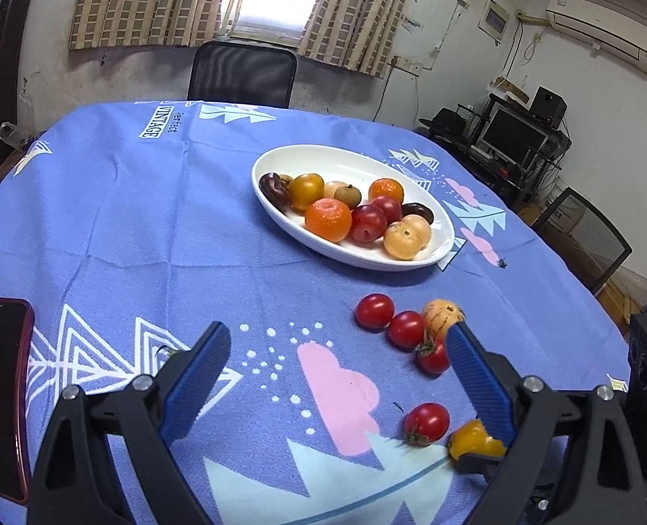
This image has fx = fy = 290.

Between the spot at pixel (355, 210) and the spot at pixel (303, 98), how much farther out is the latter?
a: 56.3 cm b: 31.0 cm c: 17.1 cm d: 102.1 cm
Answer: d
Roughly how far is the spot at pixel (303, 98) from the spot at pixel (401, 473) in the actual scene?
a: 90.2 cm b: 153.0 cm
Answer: b
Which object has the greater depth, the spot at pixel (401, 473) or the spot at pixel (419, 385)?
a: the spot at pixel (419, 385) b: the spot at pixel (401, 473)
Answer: a
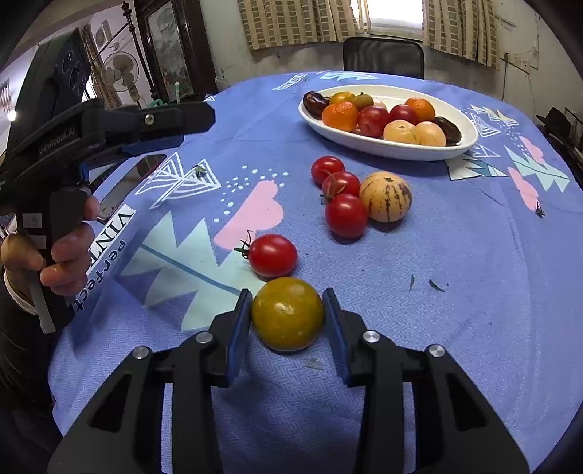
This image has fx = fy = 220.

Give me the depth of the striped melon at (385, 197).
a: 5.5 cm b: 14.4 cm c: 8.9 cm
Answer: b
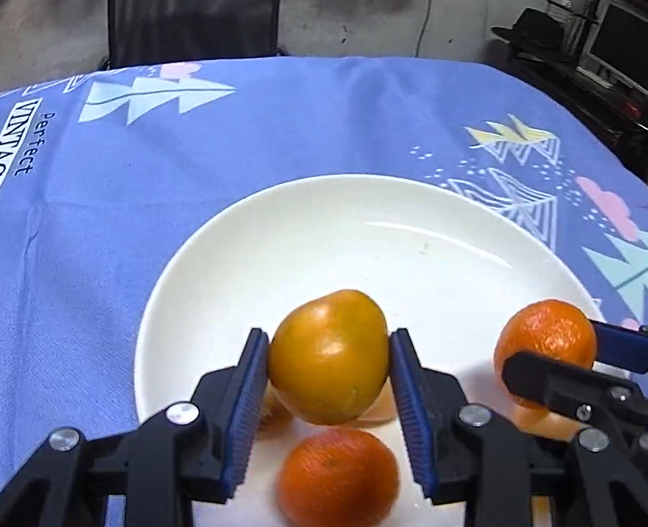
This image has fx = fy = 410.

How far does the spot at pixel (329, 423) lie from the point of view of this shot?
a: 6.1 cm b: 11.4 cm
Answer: b
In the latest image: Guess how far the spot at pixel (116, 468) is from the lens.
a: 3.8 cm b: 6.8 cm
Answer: b
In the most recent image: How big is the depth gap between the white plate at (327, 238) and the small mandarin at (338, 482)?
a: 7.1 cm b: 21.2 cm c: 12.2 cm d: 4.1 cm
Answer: c
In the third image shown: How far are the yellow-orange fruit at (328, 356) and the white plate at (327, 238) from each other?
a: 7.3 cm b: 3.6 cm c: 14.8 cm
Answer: c
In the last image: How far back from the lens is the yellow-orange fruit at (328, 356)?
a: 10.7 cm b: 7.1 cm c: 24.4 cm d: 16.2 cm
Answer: a
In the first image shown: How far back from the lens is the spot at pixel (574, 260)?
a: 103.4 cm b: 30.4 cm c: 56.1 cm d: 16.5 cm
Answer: a
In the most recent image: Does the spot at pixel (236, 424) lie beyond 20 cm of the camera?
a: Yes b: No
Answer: b
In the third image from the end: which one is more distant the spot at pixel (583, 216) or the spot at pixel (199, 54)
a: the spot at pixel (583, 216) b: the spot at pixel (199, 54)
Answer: a
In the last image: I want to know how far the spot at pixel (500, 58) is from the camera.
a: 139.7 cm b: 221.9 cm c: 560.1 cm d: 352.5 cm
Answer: a
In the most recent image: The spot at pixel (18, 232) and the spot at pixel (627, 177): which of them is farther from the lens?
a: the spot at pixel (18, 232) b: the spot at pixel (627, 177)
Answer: b
